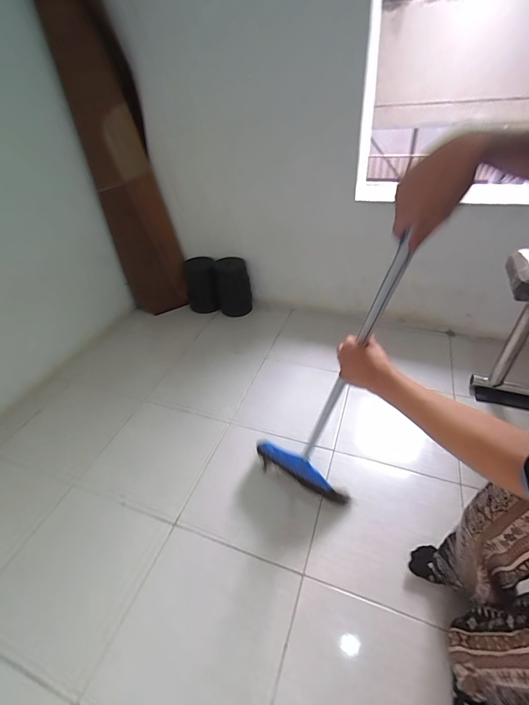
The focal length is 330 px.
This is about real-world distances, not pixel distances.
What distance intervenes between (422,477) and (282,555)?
1.628 ft

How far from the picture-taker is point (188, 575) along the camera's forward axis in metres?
0.885

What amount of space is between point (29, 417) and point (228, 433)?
80.5cm

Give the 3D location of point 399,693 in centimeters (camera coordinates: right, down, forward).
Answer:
(28.6, 72.2, 70.7)

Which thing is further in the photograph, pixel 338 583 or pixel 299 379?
pixel 299 379

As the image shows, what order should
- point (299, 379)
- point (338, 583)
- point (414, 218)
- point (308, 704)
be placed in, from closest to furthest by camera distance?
point (414, 218)
point (308, 704)
point (338, 583)
point (299, 379)

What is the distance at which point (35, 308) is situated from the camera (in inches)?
70.96

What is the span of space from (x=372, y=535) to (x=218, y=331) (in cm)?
112.1

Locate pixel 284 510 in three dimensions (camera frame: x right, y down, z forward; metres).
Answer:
(0.060, 0.477, 1.008)

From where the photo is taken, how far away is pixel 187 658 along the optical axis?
2.489 ft

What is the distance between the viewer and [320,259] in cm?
170.3

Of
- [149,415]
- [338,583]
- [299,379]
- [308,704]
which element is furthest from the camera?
[299,379]

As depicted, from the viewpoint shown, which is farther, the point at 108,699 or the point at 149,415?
the point at 149,415

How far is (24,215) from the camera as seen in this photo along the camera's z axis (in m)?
1.350

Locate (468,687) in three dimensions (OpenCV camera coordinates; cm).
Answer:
(40.9, 67.3, 67.2)

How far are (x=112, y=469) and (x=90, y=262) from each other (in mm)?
1096

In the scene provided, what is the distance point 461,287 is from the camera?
4.832 feet

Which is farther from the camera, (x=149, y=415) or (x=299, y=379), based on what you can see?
(x=299, y=379)

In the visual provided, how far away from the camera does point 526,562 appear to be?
0.519m

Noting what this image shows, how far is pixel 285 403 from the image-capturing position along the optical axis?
52.52 inches

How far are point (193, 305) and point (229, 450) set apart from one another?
3.026ft

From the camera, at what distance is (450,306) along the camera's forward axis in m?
1.517

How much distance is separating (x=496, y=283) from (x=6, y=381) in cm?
204.1
